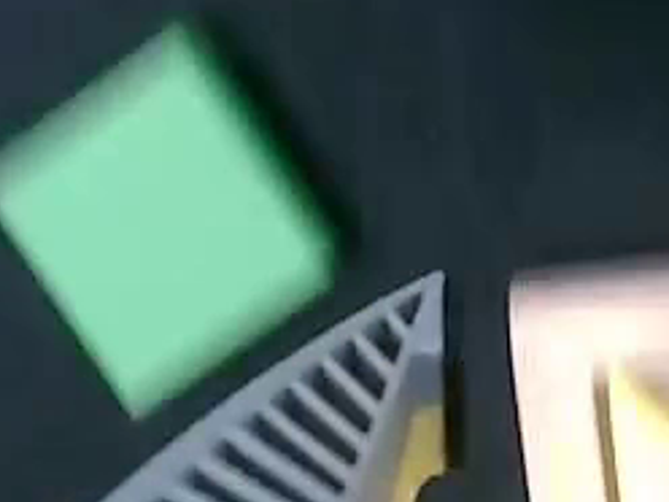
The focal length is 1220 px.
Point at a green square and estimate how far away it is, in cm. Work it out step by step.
Location: (160, 211)
Edge pixels: (52, 296), (268, 142)
Span in pixels = √((268 - 52)² + (296 - 142)²) = 265 px
Actual span ≈ 3.6 cm
Depth = focal length × actual span / span in pixels = 1220 × 3.6 / 265 = 16.6 cm
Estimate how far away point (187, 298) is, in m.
0.16
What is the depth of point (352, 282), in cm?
16.4
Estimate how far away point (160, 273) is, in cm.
16.1
